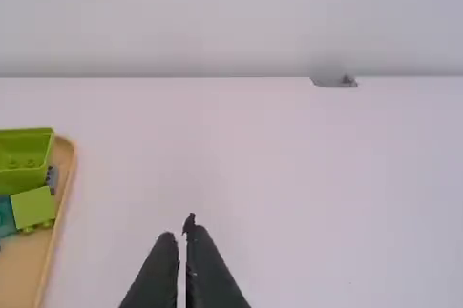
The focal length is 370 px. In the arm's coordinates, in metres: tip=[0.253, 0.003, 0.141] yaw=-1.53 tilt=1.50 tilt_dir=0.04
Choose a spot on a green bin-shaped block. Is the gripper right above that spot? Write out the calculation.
Green bin-shaped block: at (13, 155)
Spot straight below the gripper: below the image
Offset right in the image ≈ -0.166 m
Offset up in the image ≈ 0.233 m
Image right, in the arm's axes = (cos(yaw), sin(yaw)) = (cos(-1.53), sin(-1.53)) = (0.041, -0.999)
Image up, in the arm's axes = (-sin(yaw), cos(yaw)) = (0.999, 0.041)
Move = offset right * image right + offset up * image up = -0.166 * (0.041, -0.999) + 0.233 * (0.999, 0.041) = (0.226, 0.175) m
Target = tip + move = (0.253, 0.003) + (0.226, 0.175) = (0.479, 0.178) m
Distance to move = sqrt(0.226^2 + 0.175^2) = 0.286 m
Lined up (within 0.02 m)? 0.286 >= 0.02, so no
